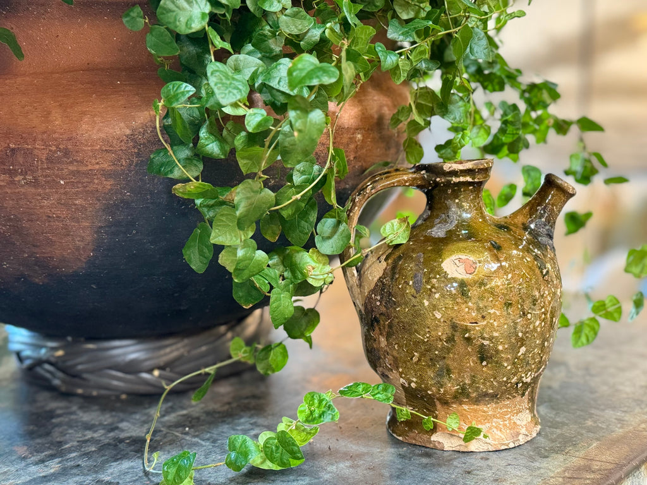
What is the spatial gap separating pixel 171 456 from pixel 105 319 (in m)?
0.17

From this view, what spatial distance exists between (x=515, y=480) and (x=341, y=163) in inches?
11.9

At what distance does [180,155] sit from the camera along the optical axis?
53 cm

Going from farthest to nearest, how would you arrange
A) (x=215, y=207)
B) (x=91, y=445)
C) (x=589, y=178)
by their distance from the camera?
(x=589, y=178), (x=91, y=445), (x=215, y=207)

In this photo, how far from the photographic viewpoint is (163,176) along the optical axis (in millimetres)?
558

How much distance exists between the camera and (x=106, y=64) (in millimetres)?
585

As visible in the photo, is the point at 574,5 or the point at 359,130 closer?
the point at 359,130

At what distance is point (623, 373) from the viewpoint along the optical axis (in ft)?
2.76

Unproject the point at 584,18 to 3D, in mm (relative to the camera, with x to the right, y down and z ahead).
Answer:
(865, -741, 2129)

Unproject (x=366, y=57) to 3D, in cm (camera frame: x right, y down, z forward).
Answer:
(3, -14, 50)

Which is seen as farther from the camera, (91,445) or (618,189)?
(618,189)

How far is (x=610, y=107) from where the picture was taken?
2115 mm

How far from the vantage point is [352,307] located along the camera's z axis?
1281mm

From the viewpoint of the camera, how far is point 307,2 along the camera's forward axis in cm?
57

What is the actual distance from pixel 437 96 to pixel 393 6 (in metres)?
0.10

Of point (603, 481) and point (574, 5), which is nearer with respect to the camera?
point (603, 481)

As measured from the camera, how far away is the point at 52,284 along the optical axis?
0.63 m

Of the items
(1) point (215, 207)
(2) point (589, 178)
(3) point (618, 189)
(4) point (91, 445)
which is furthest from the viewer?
(3) point (618, 189)

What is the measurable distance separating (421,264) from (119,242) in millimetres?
281

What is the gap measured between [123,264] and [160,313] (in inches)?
3.7

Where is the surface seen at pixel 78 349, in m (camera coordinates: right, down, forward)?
(-0.30, 0.13, 0.79)

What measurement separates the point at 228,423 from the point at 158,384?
0.14 metres

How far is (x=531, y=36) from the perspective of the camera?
2119 millimetres
